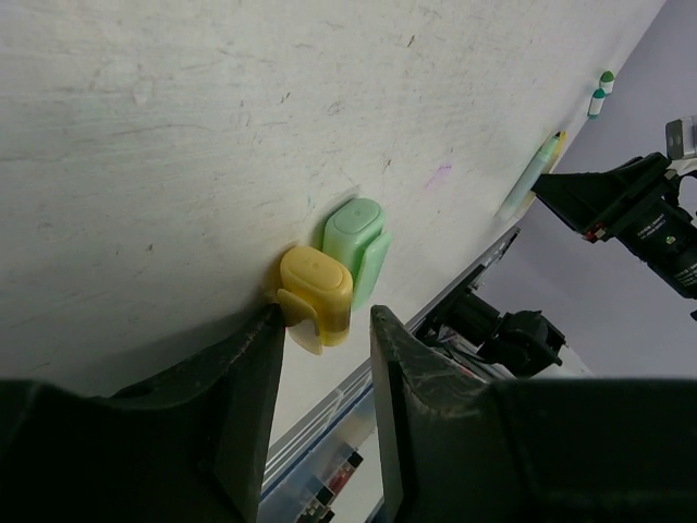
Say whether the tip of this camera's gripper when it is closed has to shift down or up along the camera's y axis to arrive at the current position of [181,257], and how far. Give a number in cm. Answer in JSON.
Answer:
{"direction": "up", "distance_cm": 1.9}

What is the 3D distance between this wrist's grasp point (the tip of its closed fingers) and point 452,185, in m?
0.135

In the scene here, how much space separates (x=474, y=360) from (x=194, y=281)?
1.803 ft

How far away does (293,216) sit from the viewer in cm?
12.3

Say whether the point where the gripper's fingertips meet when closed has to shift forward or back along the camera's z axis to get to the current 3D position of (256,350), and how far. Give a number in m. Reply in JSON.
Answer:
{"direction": "back", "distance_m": 0.041}

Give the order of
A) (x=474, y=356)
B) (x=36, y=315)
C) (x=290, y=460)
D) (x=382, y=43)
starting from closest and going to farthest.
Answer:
(x=36, y=315)
(x=382, y=43)
(x=290, y=460)
(x=474, y=356)

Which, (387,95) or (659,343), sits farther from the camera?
(659,343)

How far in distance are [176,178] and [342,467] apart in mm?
938

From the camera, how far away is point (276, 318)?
137 mm

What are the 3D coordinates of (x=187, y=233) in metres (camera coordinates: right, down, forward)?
(-0.033, -0.007, 0.092)

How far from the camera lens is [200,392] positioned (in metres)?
0.072

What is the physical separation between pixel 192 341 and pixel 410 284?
222 mm

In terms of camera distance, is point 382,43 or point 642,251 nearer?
point 382,43

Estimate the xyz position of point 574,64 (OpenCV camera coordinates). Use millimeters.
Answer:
(180, -155, 326)

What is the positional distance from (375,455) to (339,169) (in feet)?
3.295

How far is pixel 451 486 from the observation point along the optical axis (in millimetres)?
51

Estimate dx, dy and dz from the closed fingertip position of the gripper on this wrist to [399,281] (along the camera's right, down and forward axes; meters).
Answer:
(0.044, -0.006, 0.135)

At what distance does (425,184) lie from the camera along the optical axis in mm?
204

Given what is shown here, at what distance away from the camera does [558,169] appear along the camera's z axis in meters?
0.731

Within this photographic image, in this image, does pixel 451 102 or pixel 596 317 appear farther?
pixel 596 317

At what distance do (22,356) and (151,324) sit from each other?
2.8 cm

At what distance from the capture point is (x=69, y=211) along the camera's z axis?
0.067m

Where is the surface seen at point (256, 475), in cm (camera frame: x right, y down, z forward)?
(-2.2, 5.4, 10.9)

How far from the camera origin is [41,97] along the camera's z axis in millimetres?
55

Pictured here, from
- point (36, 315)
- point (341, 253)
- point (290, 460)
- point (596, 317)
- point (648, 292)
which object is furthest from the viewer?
point (596, 317)

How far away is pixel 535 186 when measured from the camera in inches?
18.20
